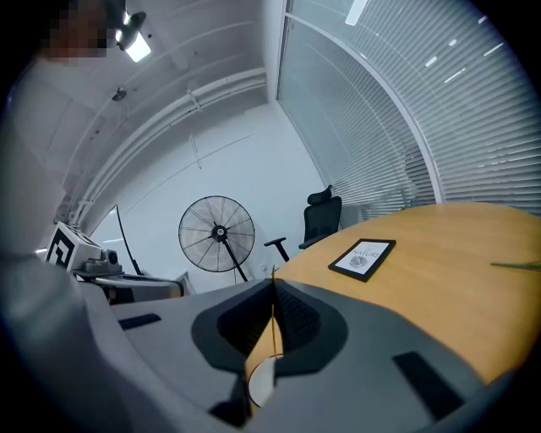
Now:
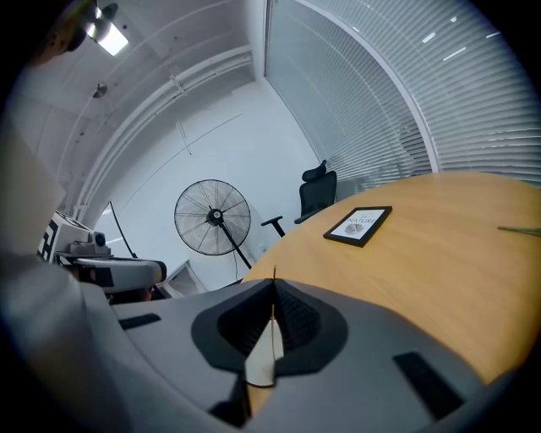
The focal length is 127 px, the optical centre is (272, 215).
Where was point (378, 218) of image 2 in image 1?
[382, 253]
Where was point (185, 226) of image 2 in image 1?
[188, 240]
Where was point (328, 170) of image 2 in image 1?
[333, 195]
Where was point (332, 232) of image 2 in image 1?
[337, 264]
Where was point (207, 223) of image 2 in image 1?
[210, 239]
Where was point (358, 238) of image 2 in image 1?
[362, 272]
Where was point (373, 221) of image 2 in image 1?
[377, 256]
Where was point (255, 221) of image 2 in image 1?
[259, 240]
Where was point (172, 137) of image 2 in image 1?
[183, 150]
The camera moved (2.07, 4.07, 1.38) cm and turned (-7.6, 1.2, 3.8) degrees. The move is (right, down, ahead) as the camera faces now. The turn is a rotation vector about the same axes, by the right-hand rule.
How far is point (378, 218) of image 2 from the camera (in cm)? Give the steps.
Match in image 1: (382, 253)
Lens distortion: too large to triangulate
Depth ≈ 31.3 cm
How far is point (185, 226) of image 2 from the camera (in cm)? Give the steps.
Match in image 1: (188, 240)
Lens distortion: too large to triangulate
Depth ≈ 107.9 cm
